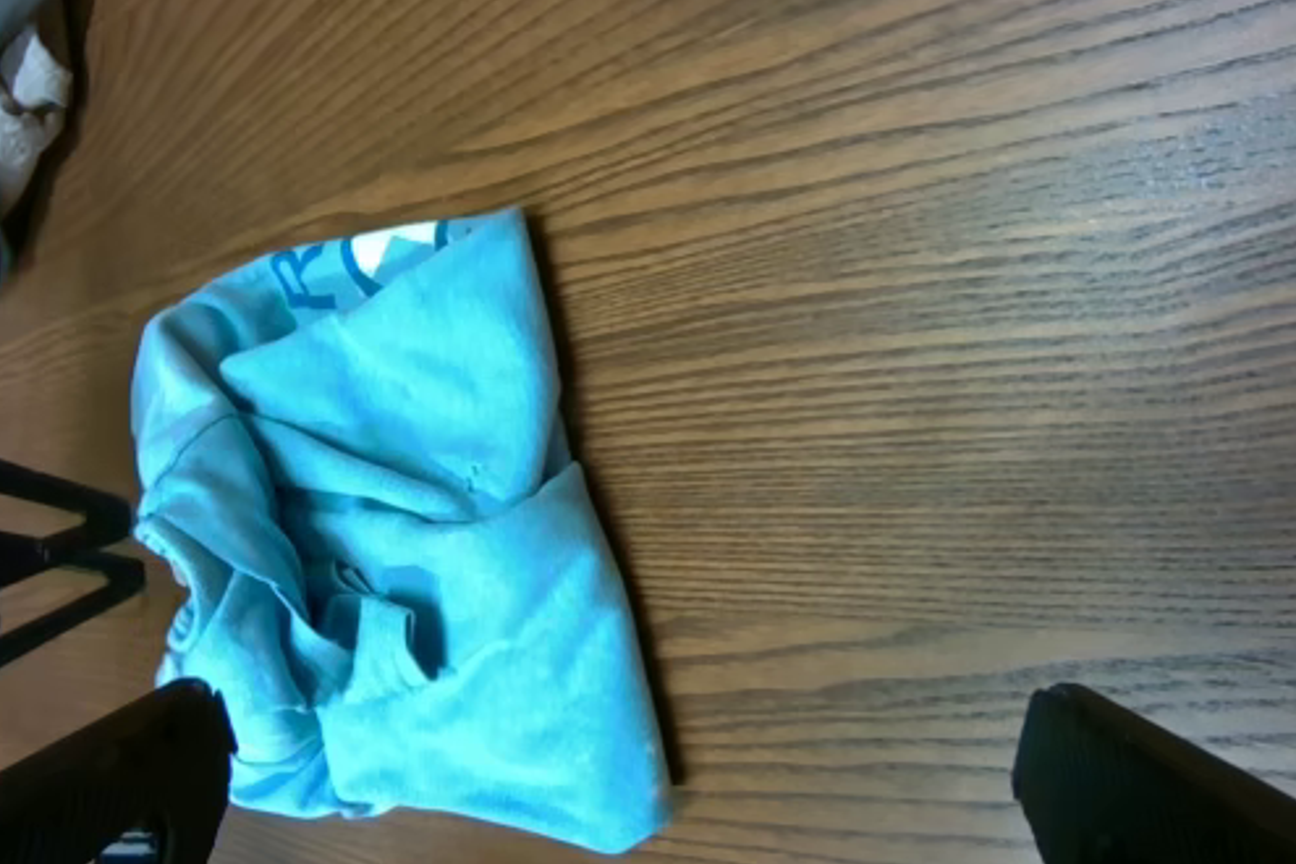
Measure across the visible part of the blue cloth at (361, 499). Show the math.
Real size: about 21.2 cm
Edge pixels: (305, 246), (430, 808)
Apparent size = sqrt((430 - 305)^2 + (808 - 246)^2) = 576 px
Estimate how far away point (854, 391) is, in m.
0.22
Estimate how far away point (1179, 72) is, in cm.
17.3
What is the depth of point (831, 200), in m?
0.22
